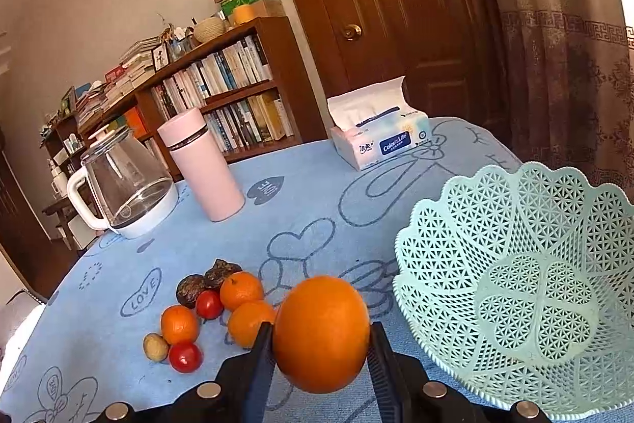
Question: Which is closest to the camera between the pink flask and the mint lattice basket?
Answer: The mint lattice basket

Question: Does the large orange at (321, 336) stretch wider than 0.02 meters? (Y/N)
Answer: Y

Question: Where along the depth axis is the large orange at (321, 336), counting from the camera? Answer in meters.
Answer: 0.102 meters

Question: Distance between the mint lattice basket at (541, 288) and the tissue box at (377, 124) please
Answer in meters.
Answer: 0.301 meters

